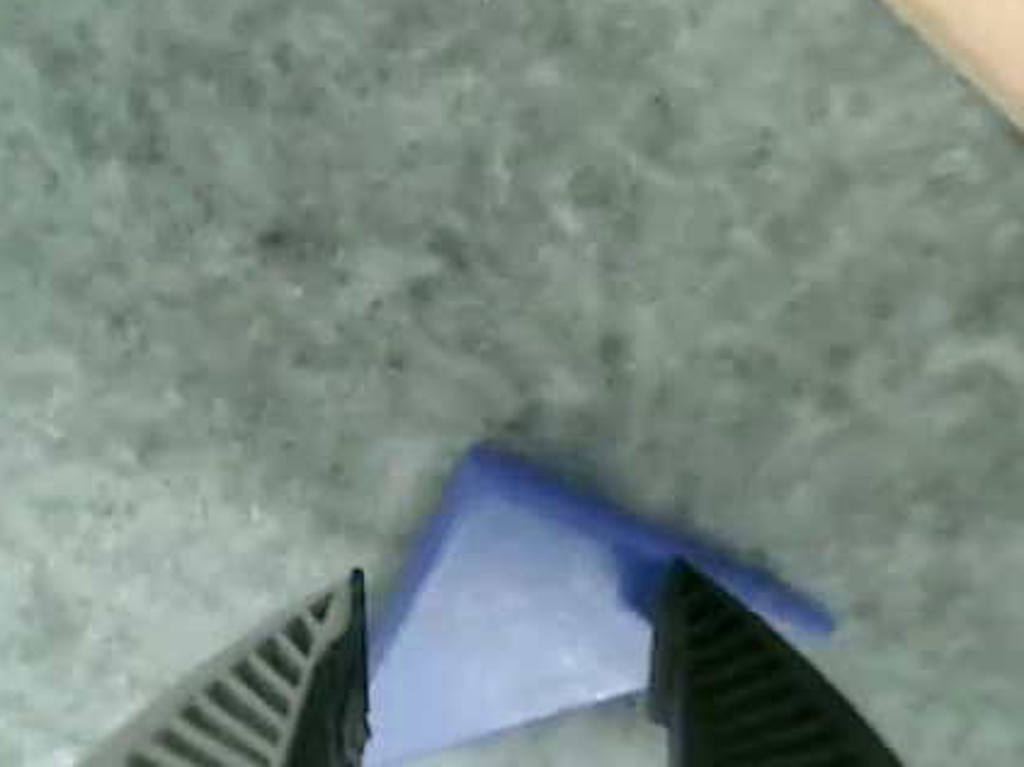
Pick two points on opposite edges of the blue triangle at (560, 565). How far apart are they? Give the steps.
Real size ≈ 2.9 cm
Edges: (530, 462), (601, 702)
Size in pixels = √((601 − 530)² + (702 − 462)²) = 250 px
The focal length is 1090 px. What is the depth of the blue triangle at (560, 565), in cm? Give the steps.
Distance from the camera = focal length × real size ÷ size in pixels = 1090 × 2.9 ÷ 250 = 12.6 cm
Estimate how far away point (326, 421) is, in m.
0.124
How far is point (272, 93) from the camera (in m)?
0.111
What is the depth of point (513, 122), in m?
0.111
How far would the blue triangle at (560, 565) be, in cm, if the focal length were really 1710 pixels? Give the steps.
Distance from the camera = focal length × real size ÷ size in pixels = 1710 × 2.9 ÷ 250 = 19.8 cm
